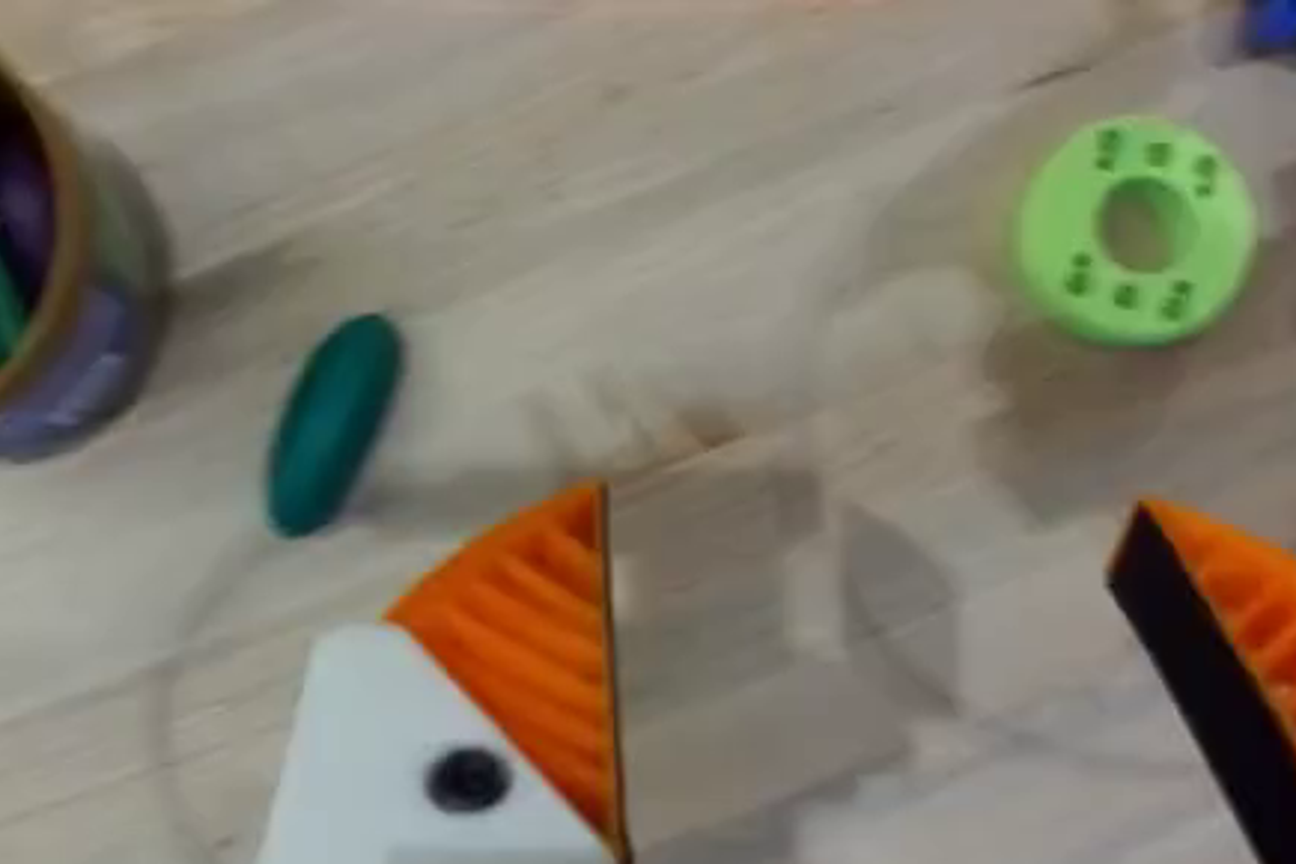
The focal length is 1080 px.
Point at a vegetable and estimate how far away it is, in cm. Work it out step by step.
Position in the image: (338, 421)
Edge pixels: (285, 534), (376, 313)
Span in pixels = √((376 − 285)² + (534 − 313)²) = 239 px
Actual span ≈ 9.1 cm
Distance = focal length × actual span / span in pixels = 1080 × 9.1 / 239 = 41.1 cm
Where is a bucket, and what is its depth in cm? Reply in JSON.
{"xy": [64, 332], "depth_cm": 36.4}
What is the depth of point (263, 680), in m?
0.436
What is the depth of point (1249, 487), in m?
0.448
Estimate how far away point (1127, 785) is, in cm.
43.2
